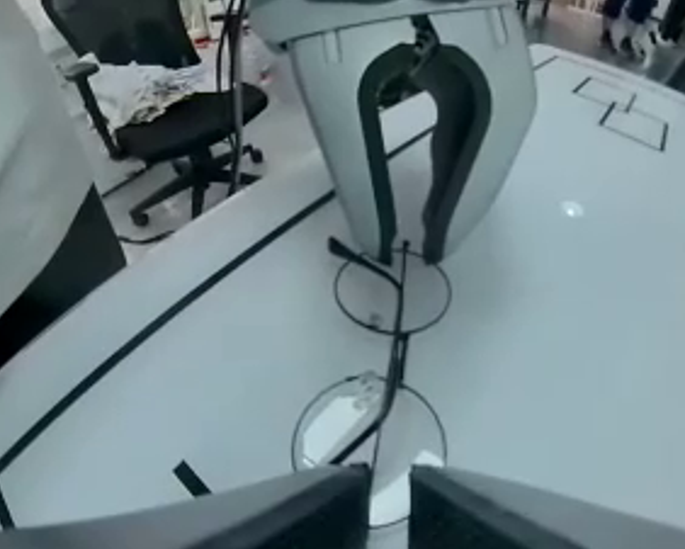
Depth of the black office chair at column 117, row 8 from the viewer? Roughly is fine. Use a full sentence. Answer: The distance from the camera to the black office chair at column 117, row 8 comes out to 1033 mm.
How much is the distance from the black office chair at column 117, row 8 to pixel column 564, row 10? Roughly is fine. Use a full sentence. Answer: The real-world distance between the black office chair at column 117, row 8 and pixel column 564, row 10 is approximately 4363 mm.
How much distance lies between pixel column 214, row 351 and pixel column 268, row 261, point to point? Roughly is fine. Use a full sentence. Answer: Taking depth into account, pixel column 214, row 351 and pixel column 268, row 261 are 56 mm apart.
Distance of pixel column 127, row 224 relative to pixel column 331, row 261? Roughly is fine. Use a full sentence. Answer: The 3D distance between pixel column 331, row 261 and pixel column 127, row 224 comes to 1530 mm.
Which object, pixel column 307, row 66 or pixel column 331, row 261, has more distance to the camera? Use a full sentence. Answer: Of pixel column 307, row 66 and pixel column 331, row 261, the camera is farther from pixel column 331, row 261.
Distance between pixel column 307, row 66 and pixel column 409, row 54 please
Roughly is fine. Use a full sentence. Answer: Taking depth into account, pixel column 307, row 66 and pixel column 409, row 54 are 41 mm apart.
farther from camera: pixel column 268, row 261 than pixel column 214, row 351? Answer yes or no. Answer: Yes.
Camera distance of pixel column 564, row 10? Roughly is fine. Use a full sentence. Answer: Pixel column 564, row 10 lies at roughly 3113 mm from the camera.
